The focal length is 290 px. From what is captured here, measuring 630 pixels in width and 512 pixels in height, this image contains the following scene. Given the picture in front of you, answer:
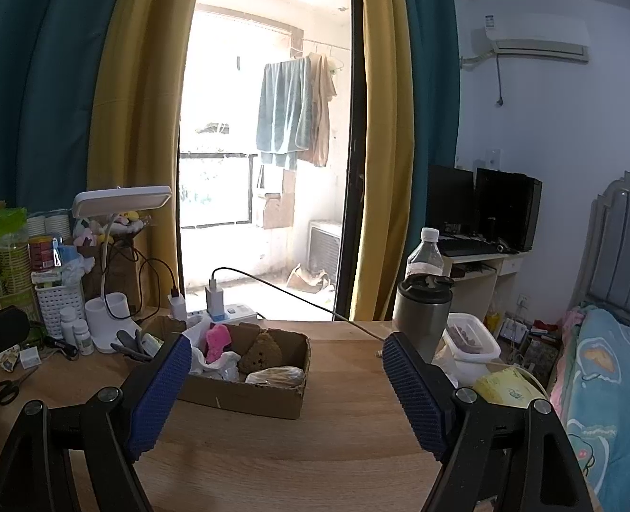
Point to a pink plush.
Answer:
(217, 342)

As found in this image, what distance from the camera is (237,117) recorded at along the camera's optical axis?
68.64 inches

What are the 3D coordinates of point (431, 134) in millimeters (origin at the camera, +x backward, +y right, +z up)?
(-1424, 654, 661)

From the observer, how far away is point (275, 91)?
1.659 m

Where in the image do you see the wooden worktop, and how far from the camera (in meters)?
[282, 477], 0.260 meters

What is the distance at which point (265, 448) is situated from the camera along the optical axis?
0.300 metres

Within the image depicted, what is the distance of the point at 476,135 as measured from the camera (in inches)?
68.70

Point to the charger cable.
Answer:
(291, 293)

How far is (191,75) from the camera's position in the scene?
4.812ft

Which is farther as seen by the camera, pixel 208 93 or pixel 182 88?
pixel 208 93

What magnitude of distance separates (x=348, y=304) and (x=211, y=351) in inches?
45.51

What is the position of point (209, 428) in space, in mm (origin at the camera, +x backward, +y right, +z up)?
(-316, -132, -226)

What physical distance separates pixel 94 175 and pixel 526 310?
2393 millimetres

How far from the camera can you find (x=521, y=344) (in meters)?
1.633

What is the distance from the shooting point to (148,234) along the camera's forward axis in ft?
2.006

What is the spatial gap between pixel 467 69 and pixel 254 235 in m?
2.213

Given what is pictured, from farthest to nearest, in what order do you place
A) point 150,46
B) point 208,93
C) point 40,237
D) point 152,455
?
point 208,93 > point 150,46 > point 40,237 > point 152,455

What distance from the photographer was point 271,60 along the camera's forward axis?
166.3 cm

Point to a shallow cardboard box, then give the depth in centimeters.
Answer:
(253, 398), 33.2 centimeters

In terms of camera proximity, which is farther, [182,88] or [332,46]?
[332,46]

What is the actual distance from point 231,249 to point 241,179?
57.6 centimetres
